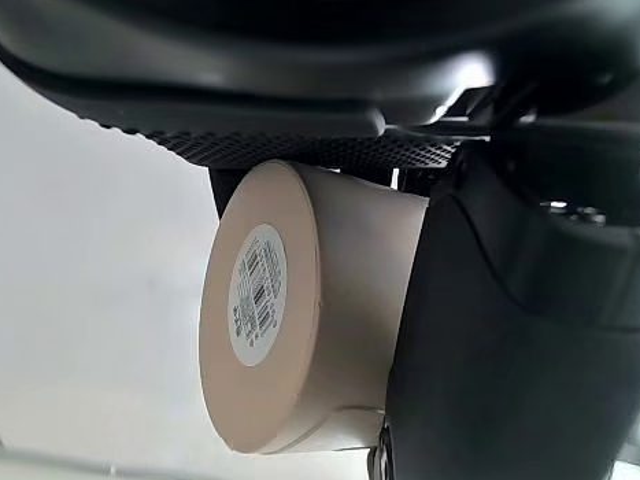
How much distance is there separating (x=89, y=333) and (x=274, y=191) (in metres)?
0.544

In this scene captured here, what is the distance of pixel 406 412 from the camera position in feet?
0.240

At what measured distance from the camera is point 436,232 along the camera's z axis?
2.63 inches

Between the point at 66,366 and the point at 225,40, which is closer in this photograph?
the point at 225,40

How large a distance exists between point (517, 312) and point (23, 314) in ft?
1.982

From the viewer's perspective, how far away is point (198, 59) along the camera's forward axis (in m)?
0.055

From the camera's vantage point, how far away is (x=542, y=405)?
0.061 meters

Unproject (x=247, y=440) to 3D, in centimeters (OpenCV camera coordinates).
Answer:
(-1.6, 4.4, 9.0)

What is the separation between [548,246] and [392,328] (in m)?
0.038

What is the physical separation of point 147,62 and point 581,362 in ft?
0.241

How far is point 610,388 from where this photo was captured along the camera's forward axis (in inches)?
2.31

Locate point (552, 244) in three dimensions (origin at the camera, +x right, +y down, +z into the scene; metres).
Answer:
(0.031, 0.001, 0.054)

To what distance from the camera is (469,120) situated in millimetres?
63

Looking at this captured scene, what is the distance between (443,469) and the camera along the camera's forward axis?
6.9cm

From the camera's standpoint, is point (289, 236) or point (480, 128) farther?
point (289, 236)

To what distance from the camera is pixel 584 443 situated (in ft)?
0.203

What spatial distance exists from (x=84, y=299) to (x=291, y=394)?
0.550 metres

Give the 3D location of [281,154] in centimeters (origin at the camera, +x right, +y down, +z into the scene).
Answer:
(-0.9, -1.9, 9.4)

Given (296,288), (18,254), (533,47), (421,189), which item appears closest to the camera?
(533,47)

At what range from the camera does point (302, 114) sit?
0.061 metres

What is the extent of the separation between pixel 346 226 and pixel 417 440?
0.141 ft

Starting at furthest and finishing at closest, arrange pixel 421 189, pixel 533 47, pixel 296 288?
pixel 421 189, pixel 296 288, pixel 533 47
